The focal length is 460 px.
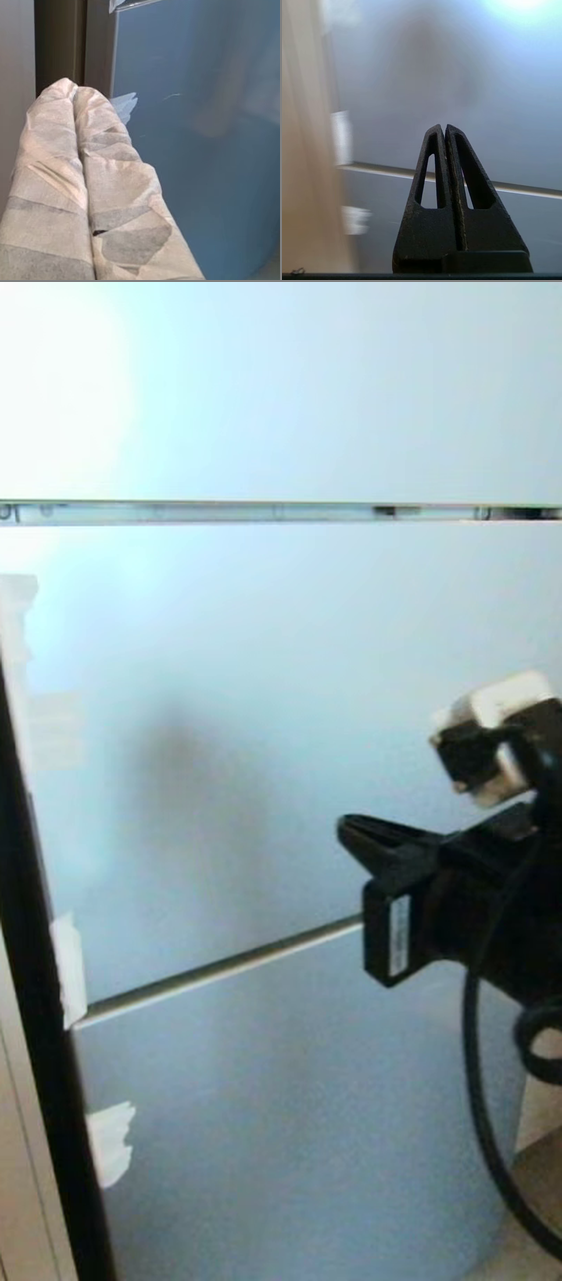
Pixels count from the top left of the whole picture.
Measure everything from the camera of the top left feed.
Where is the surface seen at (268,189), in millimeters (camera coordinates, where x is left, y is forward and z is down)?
(-244, 1007, 96)

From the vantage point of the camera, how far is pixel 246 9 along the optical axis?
0.624 meters

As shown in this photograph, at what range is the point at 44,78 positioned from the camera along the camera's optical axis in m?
0.565

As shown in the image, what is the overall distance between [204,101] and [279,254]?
31.74 inches

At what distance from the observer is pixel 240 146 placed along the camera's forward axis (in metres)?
0.806

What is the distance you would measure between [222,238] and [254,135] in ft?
0.765

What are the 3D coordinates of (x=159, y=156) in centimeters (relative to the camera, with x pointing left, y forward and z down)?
(-2.2, 63.6, 2.1)

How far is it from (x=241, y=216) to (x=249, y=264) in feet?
0.792

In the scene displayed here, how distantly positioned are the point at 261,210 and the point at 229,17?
0.539m

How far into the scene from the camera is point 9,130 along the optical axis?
0.542 m

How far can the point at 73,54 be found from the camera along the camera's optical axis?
531 millimetres

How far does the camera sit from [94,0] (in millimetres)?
484

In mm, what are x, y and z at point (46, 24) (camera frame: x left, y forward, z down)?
(107, 525, -133)

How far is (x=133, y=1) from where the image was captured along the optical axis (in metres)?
0.471

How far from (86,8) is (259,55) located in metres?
0.297

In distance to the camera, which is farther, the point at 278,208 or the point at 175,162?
the point at 278,208

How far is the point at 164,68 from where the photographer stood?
554mm

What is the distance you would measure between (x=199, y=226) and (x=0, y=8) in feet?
1.759

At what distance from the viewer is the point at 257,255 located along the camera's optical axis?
3.851 ft
